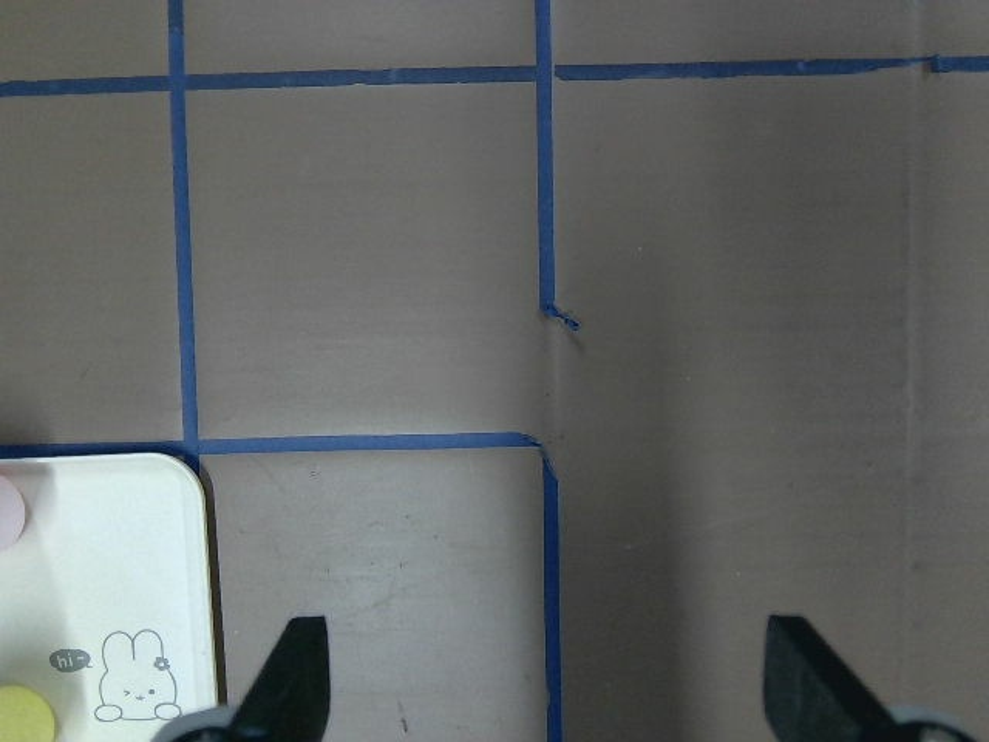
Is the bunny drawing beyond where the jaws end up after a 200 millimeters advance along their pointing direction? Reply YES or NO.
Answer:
YES
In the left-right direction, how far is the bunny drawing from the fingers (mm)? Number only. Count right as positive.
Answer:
-259
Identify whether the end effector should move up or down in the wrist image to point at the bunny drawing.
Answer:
down
